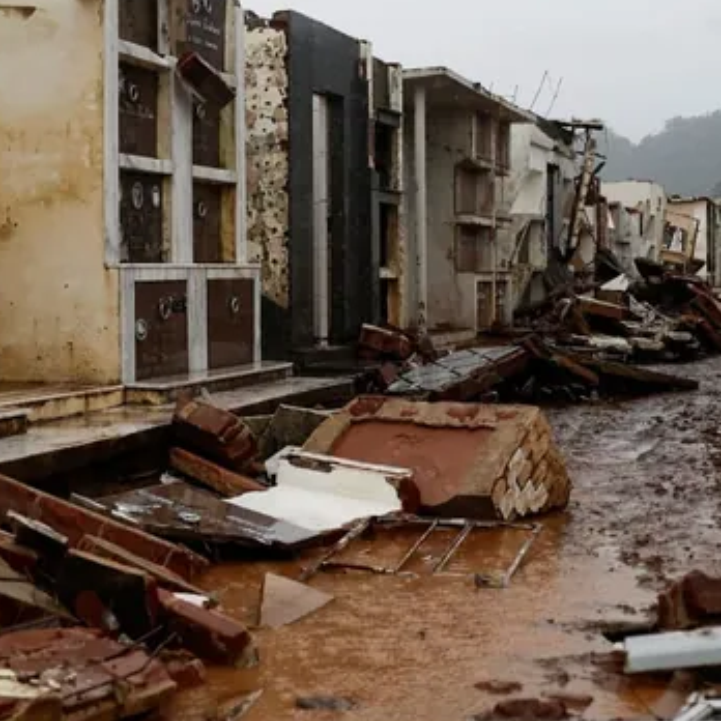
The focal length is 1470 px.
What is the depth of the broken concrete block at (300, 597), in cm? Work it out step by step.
Edge pixels: (260, 598), (332, 598)
True size ≈ 30.2 cm
Apparent size = 332 - 260 = 72 px
Depth = focal length × true size / apparent size = 1470 × 30.2 / 72 = 616.6 cm
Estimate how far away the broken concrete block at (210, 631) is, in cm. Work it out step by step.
Edge pixels: (156, 601), (250, 652)
True size ≈ 38.4 cm
Apparent size = √((250 - 156)² + (652 - 601)²) = 107 px
Depth = focal length × true size / apparent size = 1470 × 38.4 / 107 = 527.6 cm
